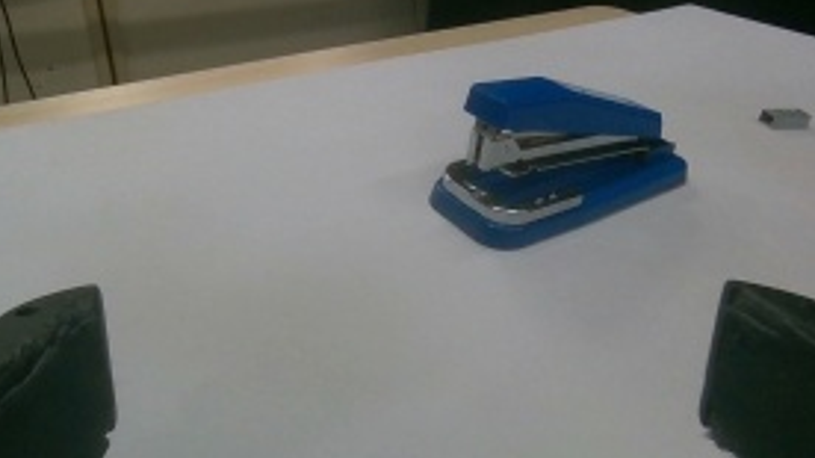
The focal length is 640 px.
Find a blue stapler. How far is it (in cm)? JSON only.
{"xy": [571, 158], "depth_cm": 29.5}
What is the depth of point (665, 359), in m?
0.226
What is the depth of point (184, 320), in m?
0.238
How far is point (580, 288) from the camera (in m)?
0.257
